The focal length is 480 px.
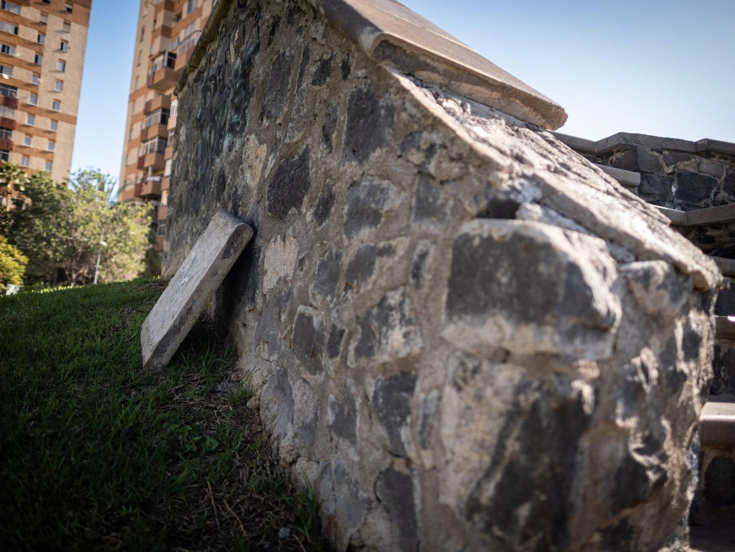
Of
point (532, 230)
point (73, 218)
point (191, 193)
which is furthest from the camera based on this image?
point (73, 218)

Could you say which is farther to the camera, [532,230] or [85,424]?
[85,424]

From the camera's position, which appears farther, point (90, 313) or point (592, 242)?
point (90, 313)

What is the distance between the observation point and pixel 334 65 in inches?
71.8

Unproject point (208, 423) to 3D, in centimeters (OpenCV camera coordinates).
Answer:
(-64, 59, 193)

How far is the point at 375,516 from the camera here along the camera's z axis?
1.27 m

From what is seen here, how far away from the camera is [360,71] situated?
165cm

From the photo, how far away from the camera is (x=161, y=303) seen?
2593 millimetres

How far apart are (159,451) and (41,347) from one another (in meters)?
1.26

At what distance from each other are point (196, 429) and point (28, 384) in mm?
867

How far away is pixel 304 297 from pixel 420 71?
0.88 meters

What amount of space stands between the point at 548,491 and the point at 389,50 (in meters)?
1.32

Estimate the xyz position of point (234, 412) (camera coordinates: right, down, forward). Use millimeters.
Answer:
(-551, 565, 1983)

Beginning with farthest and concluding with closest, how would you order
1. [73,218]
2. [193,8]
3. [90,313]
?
[193,8] > [73,218] > [90,313]

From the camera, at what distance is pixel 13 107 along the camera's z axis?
88.1ft

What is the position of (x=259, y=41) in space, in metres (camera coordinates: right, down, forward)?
(-0.60, -1.30, 2.66)

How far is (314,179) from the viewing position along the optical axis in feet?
6.07

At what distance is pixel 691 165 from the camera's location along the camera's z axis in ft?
11.3

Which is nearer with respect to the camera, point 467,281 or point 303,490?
point 467,281

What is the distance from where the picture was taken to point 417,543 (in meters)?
1.15

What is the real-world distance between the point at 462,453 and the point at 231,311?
1.70 metres

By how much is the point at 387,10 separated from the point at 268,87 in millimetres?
713

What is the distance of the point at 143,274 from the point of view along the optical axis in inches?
661
